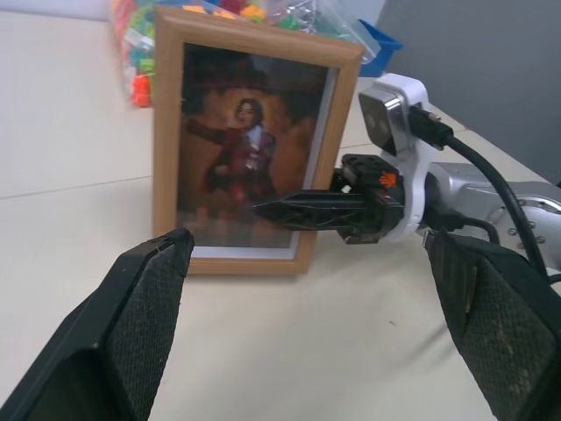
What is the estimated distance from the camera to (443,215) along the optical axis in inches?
9.45

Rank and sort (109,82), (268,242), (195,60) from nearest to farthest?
1. (195,60)
2. (268,242)
3. (109,82)

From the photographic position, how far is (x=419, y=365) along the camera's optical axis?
0.257m

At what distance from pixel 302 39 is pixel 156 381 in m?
0.184

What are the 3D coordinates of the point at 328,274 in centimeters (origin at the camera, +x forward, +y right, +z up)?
(29.5, 4.1, -5.4)

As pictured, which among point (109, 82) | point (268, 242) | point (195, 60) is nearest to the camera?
point (195, 60)

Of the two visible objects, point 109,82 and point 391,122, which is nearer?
point 391,122

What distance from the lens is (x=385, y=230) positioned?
23.4 centimetres

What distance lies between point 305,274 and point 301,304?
2.9 centimetres

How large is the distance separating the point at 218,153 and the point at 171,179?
0.112ft

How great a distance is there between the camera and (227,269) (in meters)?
0.256

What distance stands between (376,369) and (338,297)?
0.060m

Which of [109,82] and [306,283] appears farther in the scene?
[109,82]

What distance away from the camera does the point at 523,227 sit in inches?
7.03

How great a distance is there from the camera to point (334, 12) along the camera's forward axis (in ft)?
1.608

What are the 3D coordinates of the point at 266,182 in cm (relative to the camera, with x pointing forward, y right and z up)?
(23.4, -1.0, 2.0)

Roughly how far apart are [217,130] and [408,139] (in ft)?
0.393

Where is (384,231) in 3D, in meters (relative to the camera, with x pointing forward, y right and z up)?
(0.235, 0.070, -0.013)

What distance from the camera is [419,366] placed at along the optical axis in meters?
0.256

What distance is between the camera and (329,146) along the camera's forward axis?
0.745 feet

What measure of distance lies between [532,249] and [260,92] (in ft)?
0.558

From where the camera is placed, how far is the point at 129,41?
42.7 centimetres

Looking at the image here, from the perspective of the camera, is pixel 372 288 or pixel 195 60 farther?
pixel 372 288
